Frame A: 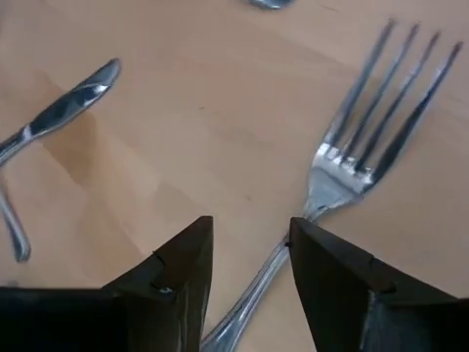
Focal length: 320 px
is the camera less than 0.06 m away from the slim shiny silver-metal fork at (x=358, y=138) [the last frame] No
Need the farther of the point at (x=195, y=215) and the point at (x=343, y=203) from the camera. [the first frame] The point at (x=195, y=215)
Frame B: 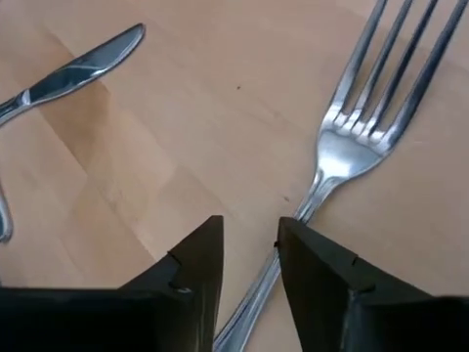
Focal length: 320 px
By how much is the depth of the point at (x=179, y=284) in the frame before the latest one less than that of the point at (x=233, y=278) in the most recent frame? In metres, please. 0.073 m
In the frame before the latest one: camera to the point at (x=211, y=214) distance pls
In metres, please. 0.163 m
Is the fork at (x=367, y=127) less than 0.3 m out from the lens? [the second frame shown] Yes
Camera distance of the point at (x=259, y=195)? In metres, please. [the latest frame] 0.134 m
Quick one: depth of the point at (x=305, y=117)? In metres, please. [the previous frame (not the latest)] 0.140 m
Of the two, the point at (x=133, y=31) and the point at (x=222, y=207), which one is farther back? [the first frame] The point at (x=133, y=31)
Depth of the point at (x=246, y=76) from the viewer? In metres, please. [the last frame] 0.141 m
